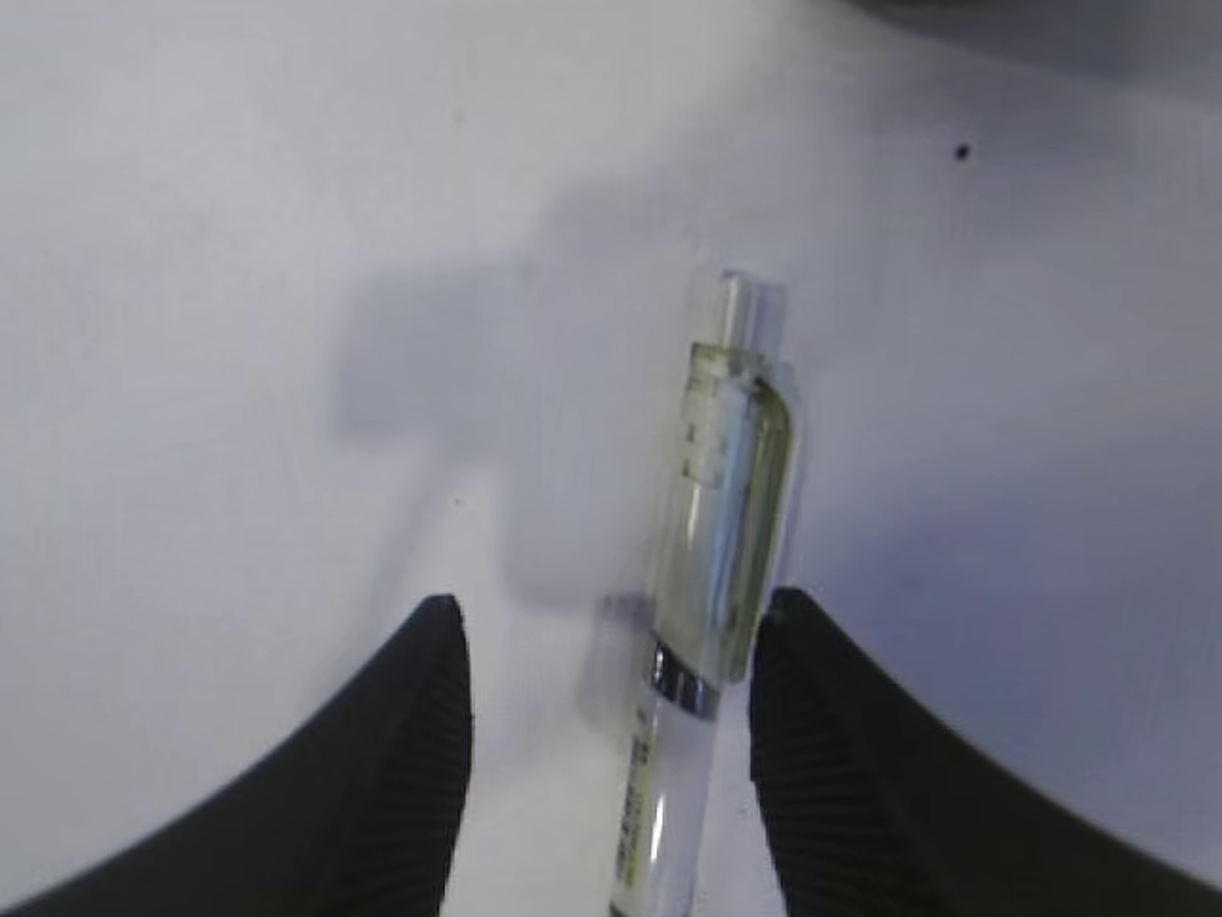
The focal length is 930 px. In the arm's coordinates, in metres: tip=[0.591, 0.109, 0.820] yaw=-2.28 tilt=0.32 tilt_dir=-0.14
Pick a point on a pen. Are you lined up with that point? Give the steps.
Pen: at (736, 444)
Going straight down, the gripper lands at: (629, 562)
Offset right in the picture ~ 0.016 m
Offset up in the picture ~ 0.020 m
Picture right, in the arm's axes = (cos(yaw), sin(yaw)) = (cos(-2.28), sin(-2.28)) = (-0.651, -0.759)
Picture up, in the arm's axes = (-sin(yaw), cos(yaw)) = (0.759, -0.651)
Move = offset right * picture right + offset up * picture up = 0.016 * (-0.651, -0.759) + 0.020 * (0.759, -0.651) = (0.005, -0.025) m
Goal = tip + move = (0.591, 0.109) + (0.005, -0.025) = (0.596, 0.084) m
Distance to move = sqrt(0.005**2 + (-0.025)**2) = 0.025 m
Lined up (within 0.02 m)? 0.025 >= 0.02, so no
